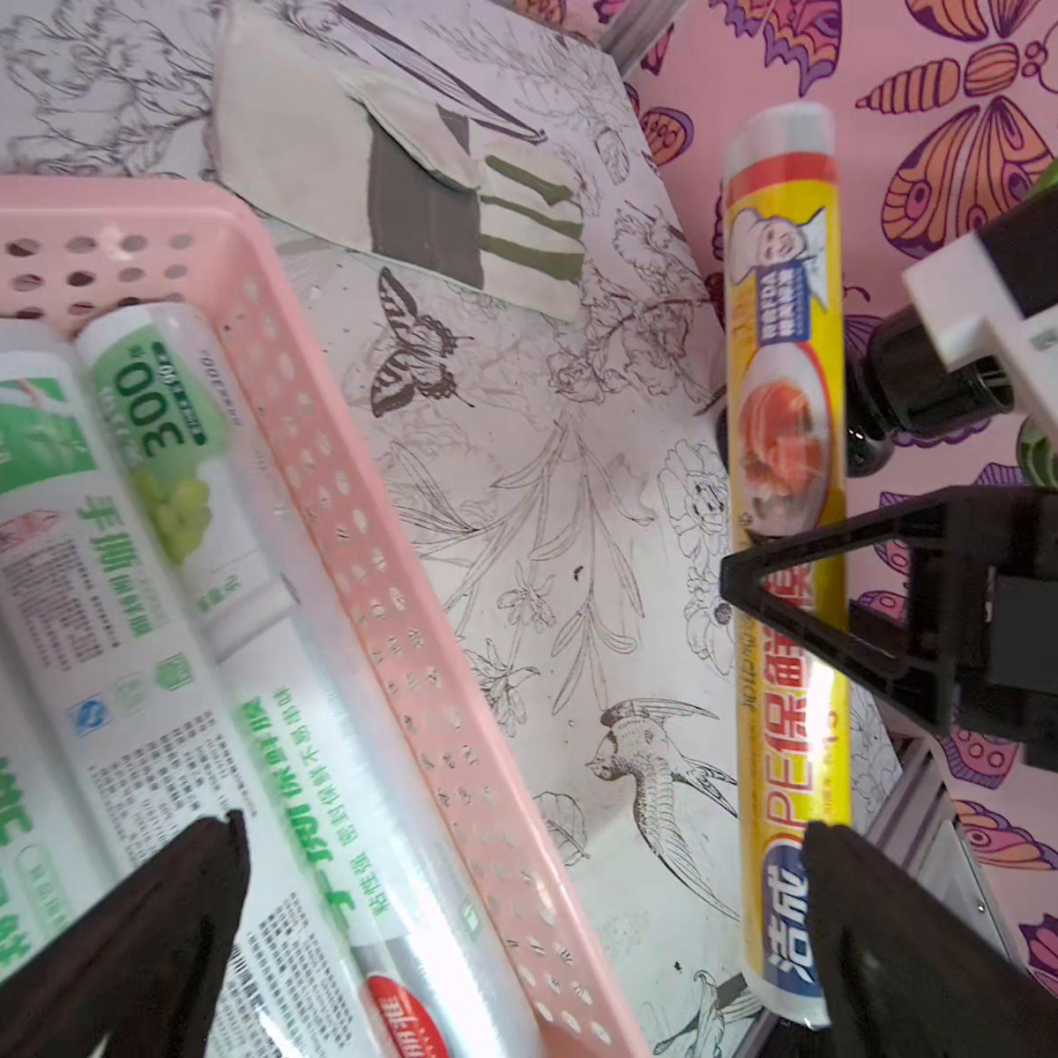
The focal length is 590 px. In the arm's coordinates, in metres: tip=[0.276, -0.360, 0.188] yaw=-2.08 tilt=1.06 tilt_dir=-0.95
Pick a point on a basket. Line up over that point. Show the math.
Basket: pixel (39, 248)
Spot straight below the gripper: (281, 835)
Error right in the picture ≈ -0.106 m
Error up in the picture ≈ 0.151 m
Picture right, in the arm's axes = (cos(yaw), sin(yaw)) = (cos(-2.08), sin(-2.08)) = (-0.487, -0.873)
Picture up, in the arm's axes = (-sin(yaw), cos(yaw)) = (0.873, -0.487)
Move = error right × picture right + error up × picture up = -0.106 × (-0.487, -0.873) + 0.151 × (0.873, -0.487) = (0.183, 0.019) m
New position = tip + move = (0.276, -0.360) + (0.183, 0.019) = (0.459, -0.341) m
Length of the move = √(0.183² + 0.019²) = 0.184 m
Lined up to begin with (within 0.02 m)? 0.184 ≥ 0.02, so no
